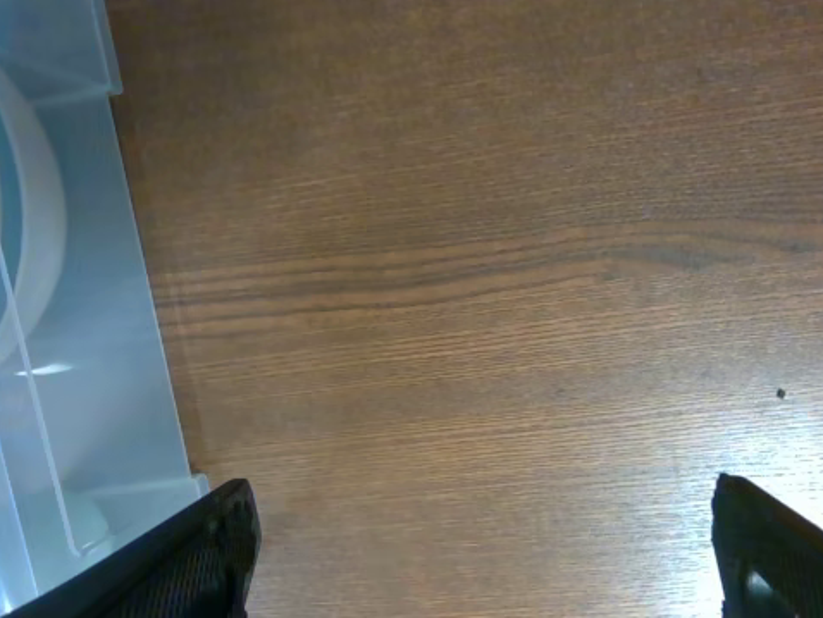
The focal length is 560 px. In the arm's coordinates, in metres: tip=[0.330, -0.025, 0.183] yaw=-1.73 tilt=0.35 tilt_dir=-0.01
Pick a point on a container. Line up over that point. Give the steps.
Container: pixel (61, 465)
Going straight down, the gripper lands at: (494, 344)
Error right in the image ≈ -0.239 m
Error up in the image ≈ -0.071 m
Image right, in the arm's axes = (cos(yaw), sin(yaw)) = (cos(-1.73), sin(-1.73)) = (-0.159, -0.987)
Image up, in the arm's axes = (-sin(yaw), cos(yaw)) = (0.987, -0.159)
Move = error right × image right + error up × image up = -0.239 × (-0.159, -0.987) + (-0.071) × (0.987, -0.159) = (-0.032, 0.247) m
Goal = tip + move = (0.330, -0.025) + (-0.032, 0.247) = (0.298, 0.222) m
Length of the move = √((-0.032)² + 0.247²) = 0.249 m
Lined up before the move (within 0.02 m)? 0.249 ≥ 0.02, so no
